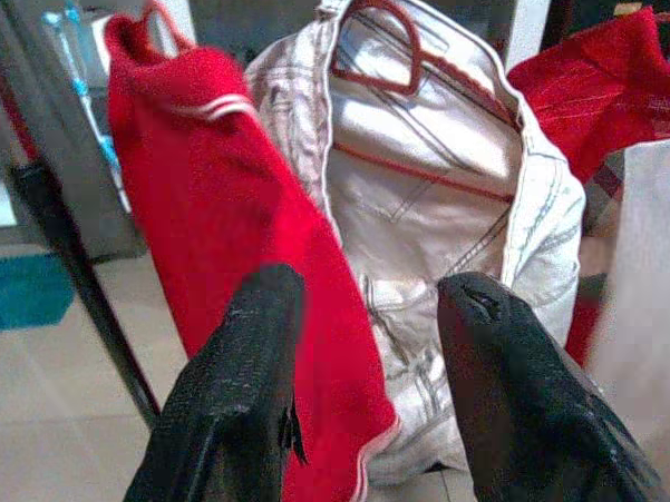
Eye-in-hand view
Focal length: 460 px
A straight line from the surface at <261, 315> to the surface at <298, 90> would be 0.313 m long.
Measured from the camera, the surface at <362, 202> sits behind the surface at <144, 107> by 0.130 m.
As for the surface at <261, 315> and the surface at <113, 314>, the farther away is the surface at <113, 314>.
